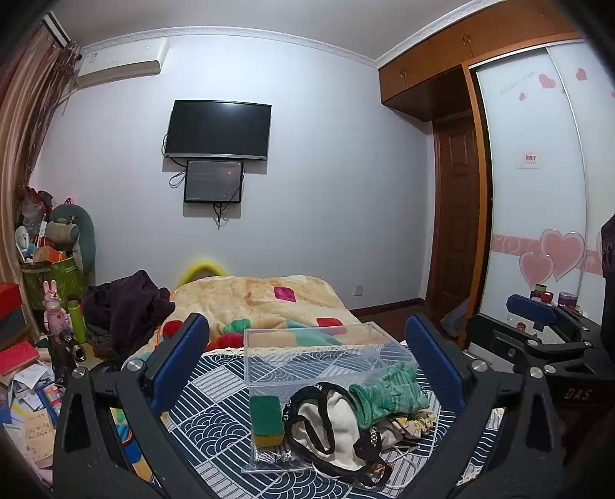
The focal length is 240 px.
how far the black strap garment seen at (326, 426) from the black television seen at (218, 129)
1665 millimeters.
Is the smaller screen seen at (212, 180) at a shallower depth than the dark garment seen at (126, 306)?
No.
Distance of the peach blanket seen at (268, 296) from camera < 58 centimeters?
No.
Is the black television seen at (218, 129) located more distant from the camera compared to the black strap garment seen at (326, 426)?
Yes.
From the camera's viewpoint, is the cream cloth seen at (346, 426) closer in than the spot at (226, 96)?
Yes.
